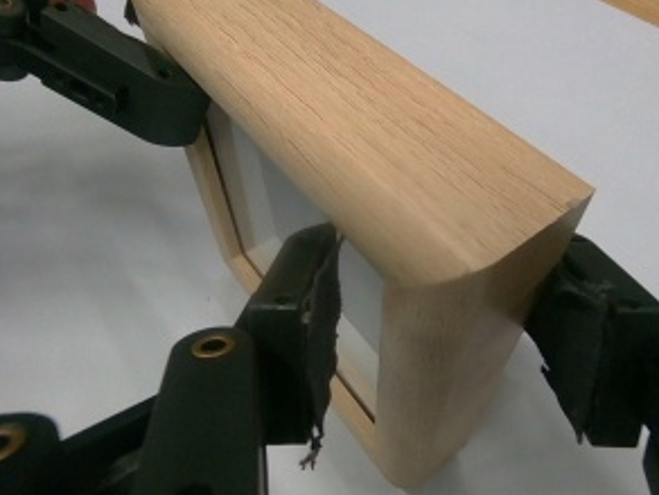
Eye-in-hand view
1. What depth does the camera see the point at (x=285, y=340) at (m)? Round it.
That's 0.07 metres.
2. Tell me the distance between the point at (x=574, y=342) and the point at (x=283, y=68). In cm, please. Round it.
They're about 7 centimetres apart.
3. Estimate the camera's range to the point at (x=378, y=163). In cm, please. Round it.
The camera is 7 centimetres from the point at (x=378, y=163).
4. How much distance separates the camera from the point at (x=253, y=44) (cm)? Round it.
9 centimetres.
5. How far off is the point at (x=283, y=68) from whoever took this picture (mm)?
Roughly 89 millimetres from the viewpoint.
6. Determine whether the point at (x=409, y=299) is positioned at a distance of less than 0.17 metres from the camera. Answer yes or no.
Yes.
